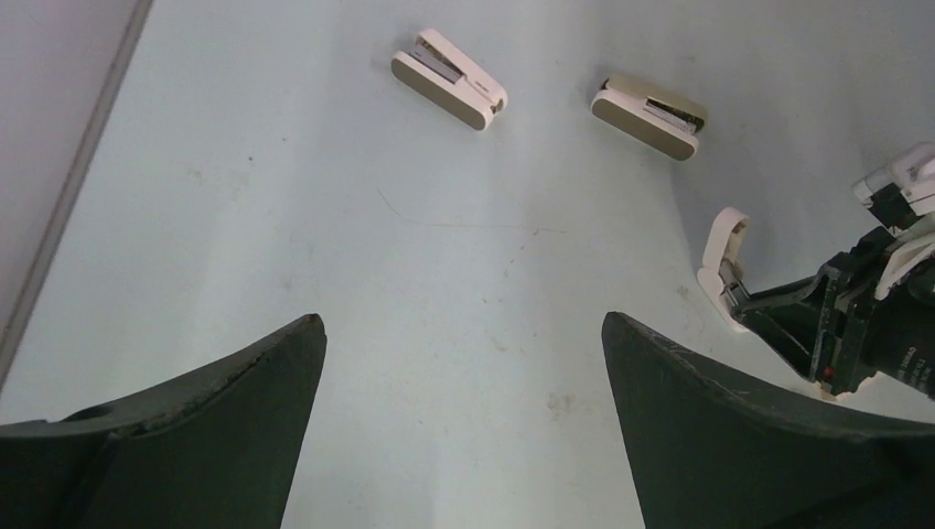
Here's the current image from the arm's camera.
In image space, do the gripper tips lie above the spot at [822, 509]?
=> Yes
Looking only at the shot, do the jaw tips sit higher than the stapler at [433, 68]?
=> No
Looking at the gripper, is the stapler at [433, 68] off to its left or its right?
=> Left
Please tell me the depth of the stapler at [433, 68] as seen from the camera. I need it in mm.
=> 416 mm
